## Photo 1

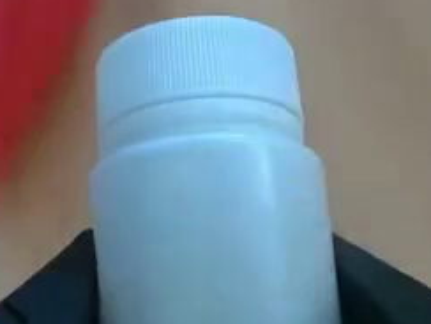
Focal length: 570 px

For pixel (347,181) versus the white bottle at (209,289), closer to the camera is the white bottle at (209,289).
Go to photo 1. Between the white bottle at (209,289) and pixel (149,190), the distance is 0.6 inches.
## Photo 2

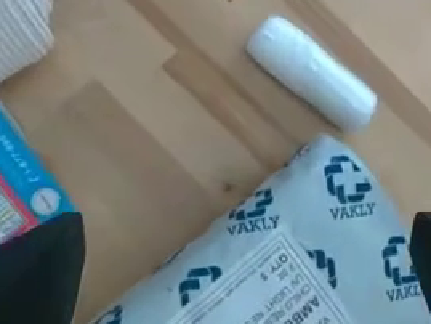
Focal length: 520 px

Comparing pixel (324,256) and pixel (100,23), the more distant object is pixel (100,23).
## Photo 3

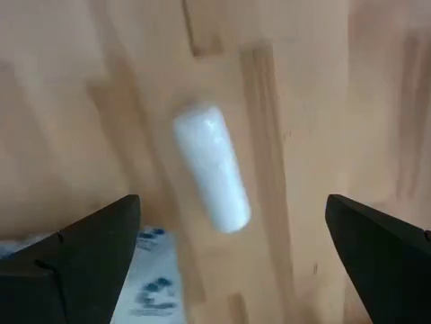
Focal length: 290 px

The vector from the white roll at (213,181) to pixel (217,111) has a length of 1.5 inches.
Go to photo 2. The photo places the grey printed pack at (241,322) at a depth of 8.8 inches.
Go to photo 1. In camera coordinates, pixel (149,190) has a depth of 3.2 inches.
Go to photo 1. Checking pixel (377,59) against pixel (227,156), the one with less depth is pixel (227,156).
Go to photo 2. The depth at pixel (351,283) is 9.2 inches.
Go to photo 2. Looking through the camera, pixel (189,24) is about 11.6 inches away.
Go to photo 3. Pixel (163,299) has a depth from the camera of 6.1 inches.
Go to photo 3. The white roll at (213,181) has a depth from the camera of 6.5 inches.
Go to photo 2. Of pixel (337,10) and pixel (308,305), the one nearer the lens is pixel (308,305).
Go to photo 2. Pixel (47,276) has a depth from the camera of 3.4 inches.
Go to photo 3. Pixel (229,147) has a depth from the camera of 6.4 inches.
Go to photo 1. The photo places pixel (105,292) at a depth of 3.3 inches.
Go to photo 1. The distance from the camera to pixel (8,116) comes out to 7.2 inches.
